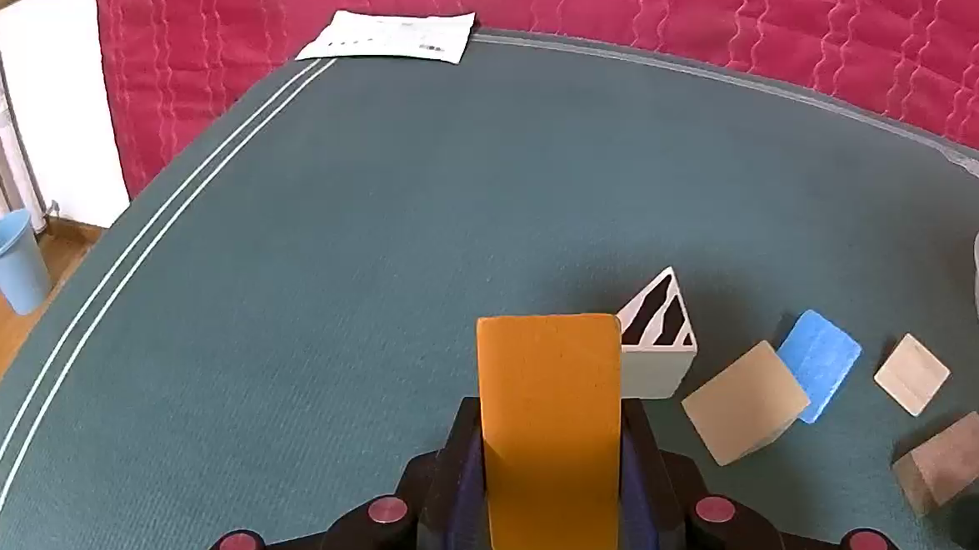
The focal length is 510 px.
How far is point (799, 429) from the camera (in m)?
0.18
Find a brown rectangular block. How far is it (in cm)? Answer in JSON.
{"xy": [950, 460], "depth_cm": 15.3}
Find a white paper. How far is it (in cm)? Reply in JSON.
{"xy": [392, 37], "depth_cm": 40.1}
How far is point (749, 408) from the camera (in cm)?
16.2
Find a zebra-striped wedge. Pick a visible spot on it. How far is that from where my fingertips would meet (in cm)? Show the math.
Where the fingertips would meet: pixel (554, 410), depth: about 13.1 cm
Zebra-striped wedge: pixel (658, 335), depth: about 16.3 cm
Ahead = object depth - fingertip depth = 16.3 - 13.1 = 3.2 cm
Right of the fingertips: about 3.3 cm
Down from the fingertips: about -1.6 cm
Total distance = sqrt(ahead^2 + right^2 + down^2) = sqrt(3.2^2 + 3.3^2 + (-1.6)^2) = 4.9 cm
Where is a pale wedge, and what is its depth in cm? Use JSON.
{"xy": [912, 373], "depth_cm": 18.8}
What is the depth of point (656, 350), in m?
0.16
